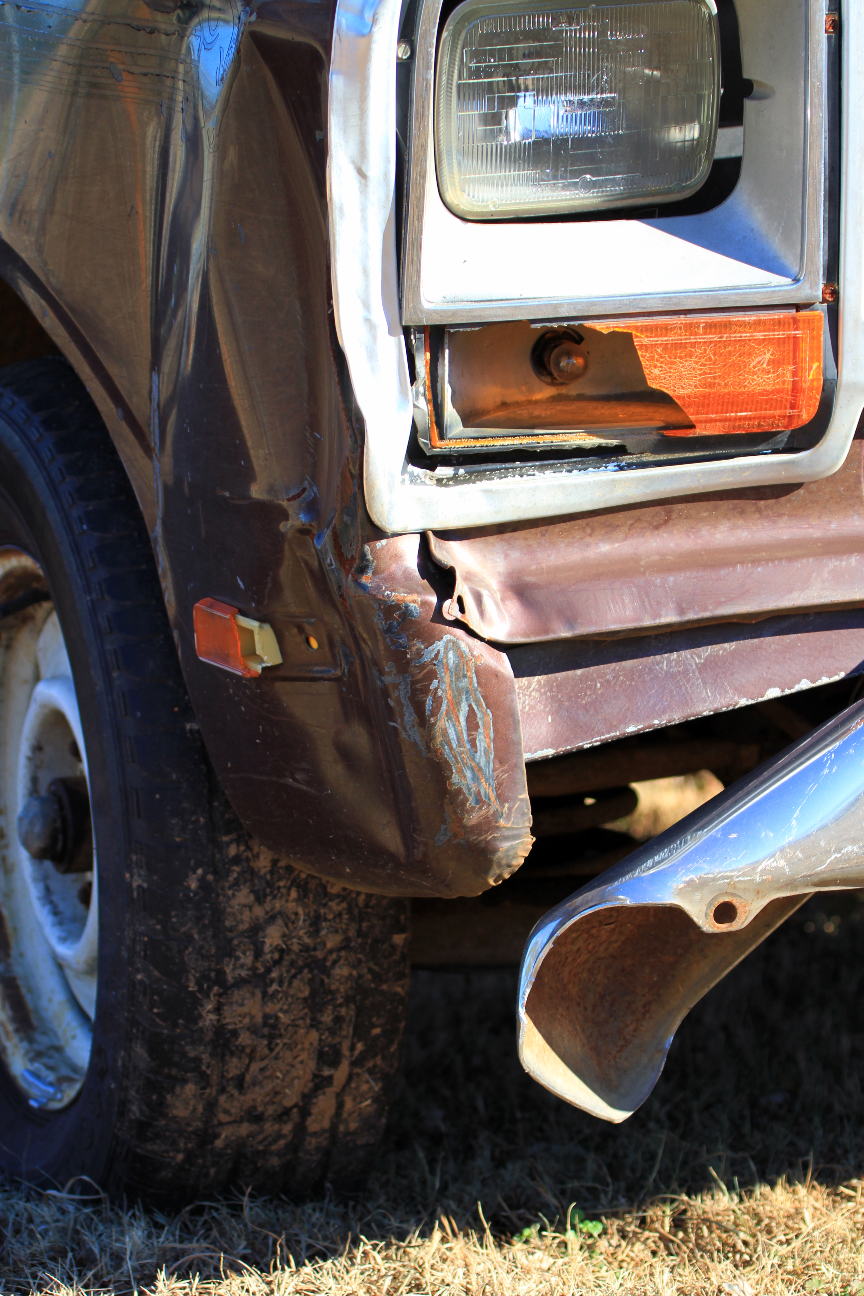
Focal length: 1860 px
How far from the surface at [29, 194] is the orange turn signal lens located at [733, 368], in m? 0.58 meters
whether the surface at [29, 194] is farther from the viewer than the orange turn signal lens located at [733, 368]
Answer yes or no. Yes
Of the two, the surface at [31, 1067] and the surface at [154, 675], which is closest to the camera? The surface at [154, 675]
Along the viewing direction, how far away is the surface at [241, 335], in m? 1.25 meters
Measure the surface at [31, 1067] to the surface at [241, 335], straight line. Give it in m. 0.86 meters
